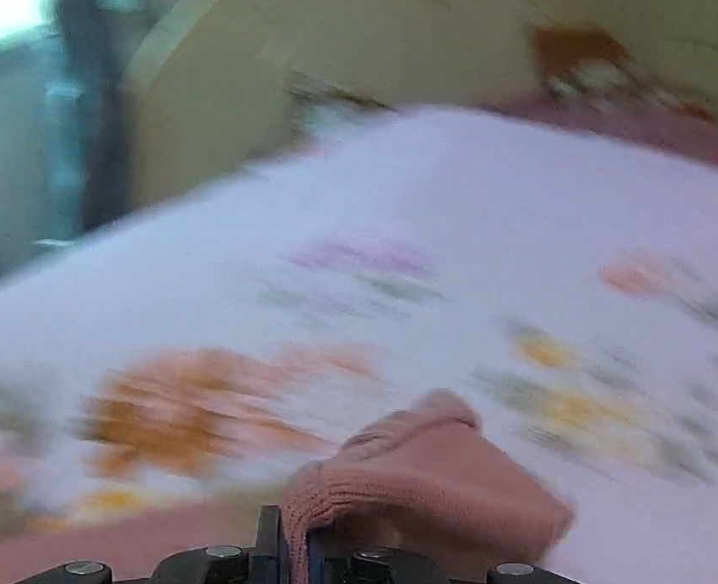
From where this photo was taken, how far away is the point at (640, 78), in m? 1.887 m
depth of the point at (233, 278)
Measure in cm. 45.9 cm
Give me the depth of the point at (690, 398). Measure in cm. 28.8 cm
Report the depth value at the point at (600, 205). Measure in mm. 487 mm
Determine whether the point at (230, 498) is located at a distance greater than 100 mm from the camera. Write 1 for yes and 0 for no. 1
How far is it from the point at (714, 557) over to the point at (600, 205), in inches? 13.0 in
